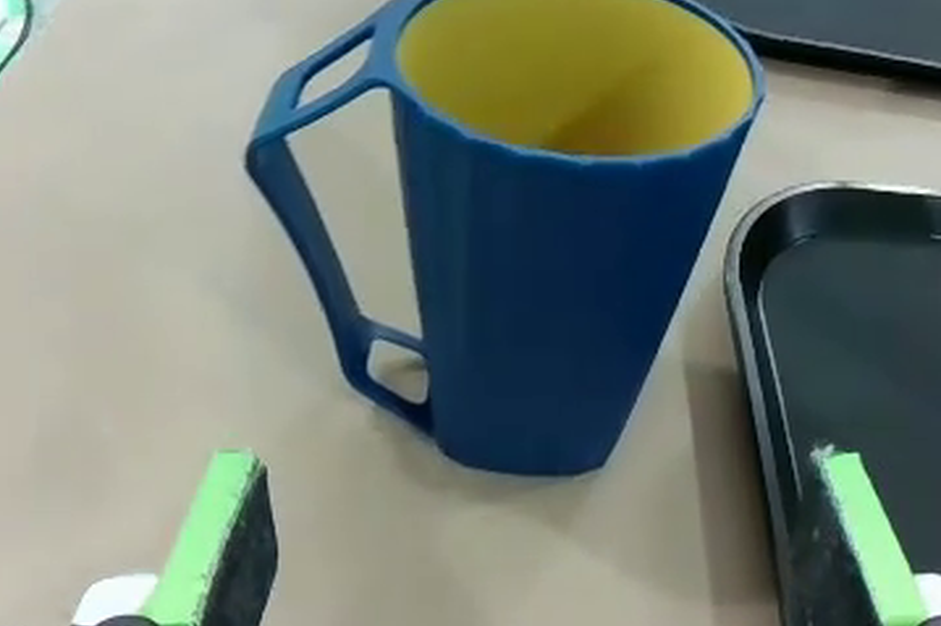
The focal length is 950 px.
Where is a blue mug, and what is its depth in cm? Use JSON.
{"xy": [575, 108], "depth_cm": 23.9}
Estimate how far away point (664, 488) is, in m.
0.25
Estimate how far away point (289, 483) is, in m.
0.24
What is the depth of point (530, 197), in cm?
17.1
